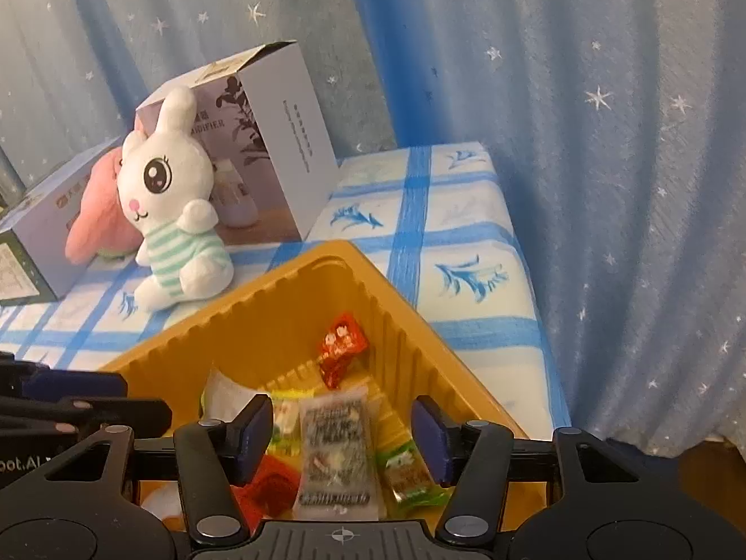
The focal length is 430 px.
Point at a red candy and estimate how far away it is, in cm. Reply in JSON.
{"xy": [341, 347], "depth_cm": 26.5}
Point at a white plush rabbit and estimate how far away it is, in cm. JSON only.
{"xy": [174, 206], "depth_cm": 33.2}
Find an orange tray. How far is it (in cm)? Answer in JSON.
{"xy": [253, 319], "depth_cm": 27.6}
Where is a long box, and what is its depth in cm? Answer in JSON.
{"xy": [32, 240], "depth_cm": 45.1}
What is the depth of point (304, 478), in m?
0.208
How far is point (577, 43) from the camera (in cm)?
34.5
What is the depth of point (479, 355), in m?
0.266
